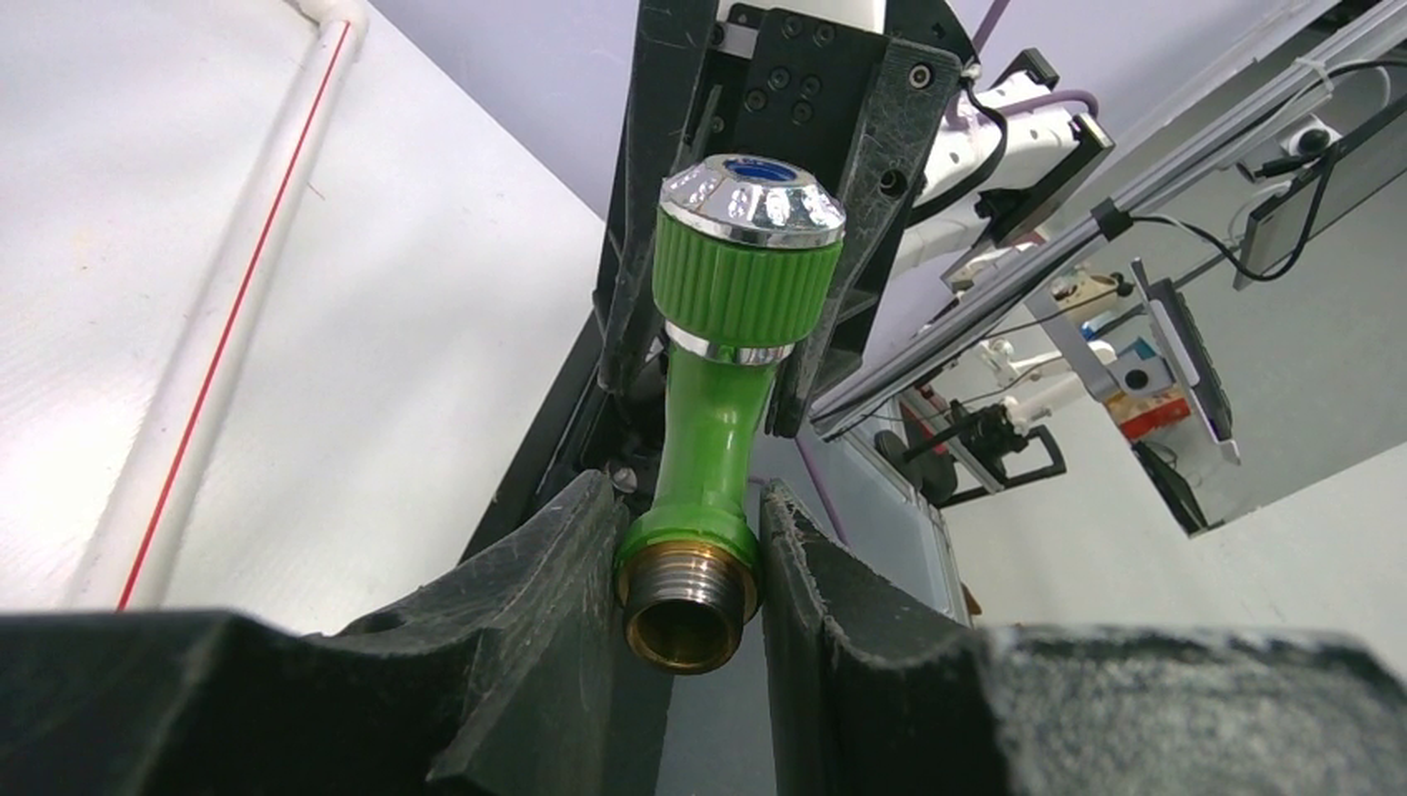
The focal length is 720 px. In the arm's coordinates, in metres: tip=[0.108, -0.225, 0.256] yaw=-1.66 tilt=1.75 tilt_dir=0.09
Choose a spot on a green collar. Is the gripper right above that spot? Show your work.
Green collar: pixel (694, 521)
Spot straight below the gripper: (690, 485)
Offset right in the image ≈ -0.012 m
Offset up in the image ≈ -0.030 m
Image right, in the arm's axes = (cos(yaw), sin(yaw)) = (cos(-1.66), sin(-1.66)) = (-0.089, -0.996)
Image up, in the arm's axes = (-sin(yaw), cos(yaw)) = (0.996, -0.089)
Move = offset right × image right + offset up × image up = -0.012 × (-0.089, -0.996) + (-0.030) × (0.996, -0.089) = (-0.029, 0.015) m
New position = tip + move = (0.108, -0.225) + (-0.029, 0.015) = (0.079, -0.210) m
Distance to move = √((-0.029)² + 0.015²) = 0.033 m
Lined up (within 0.02 m)? 0.033 ≥ 0.02, so no
